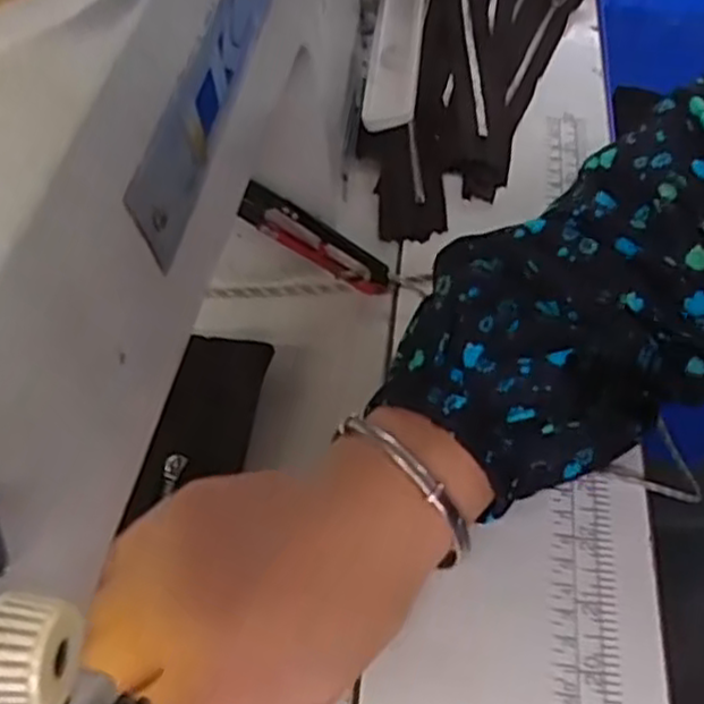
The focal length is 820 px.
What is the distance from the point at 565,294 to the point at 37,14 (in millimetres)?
206

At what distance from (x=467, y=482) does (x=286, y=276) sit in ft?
0.513

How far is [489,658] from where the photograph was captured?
0.997 ft

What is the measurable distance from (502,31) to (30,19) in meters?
0.390

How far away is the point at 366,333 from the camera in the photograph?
1.285 feet

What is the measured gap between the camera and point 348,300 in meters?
0.401

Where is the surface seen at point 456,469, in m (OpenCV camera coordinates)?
(0.037, 0.041, 0.288)

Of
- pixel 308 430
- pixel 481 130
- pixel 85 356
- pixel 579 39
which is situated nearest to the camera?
pixel 85 356

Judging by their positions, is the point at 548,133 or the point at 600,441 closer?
the point at 600,441

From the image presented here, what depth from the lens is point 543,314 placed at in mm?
301

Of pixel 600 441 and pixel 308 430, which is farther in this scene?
pixel 308 430

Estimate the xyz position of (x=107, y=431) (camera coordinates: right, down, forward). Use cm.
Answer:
(-4.9, 1.6, 16.7)

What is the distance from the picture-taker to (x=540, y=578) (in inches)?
12.57

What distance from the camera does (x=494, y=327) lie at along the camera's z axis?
0.965ft

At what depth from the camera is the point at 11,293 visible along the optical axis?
13.6cm

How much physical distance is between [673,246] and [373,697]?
20.4 cm

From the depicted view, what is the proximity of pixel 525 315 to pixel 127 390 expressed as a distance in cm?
16.9

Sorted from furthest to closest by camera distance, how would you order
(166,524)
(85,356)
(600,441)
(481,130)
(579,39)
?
(579,39) > (481,130) > (600,441) > (166,524) > (85,356)

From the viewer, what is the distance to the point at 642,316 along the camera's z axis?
0.307 metres

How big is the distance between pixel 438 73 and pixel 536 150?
0.079 m

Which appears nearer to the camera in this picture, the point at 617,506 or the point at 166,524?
the point at 166,524

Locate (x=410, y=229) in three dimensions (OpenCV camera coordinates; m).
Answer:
(0.031, -0.064, 0.423)

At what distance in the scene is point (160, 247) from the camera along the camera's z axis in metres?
0.179
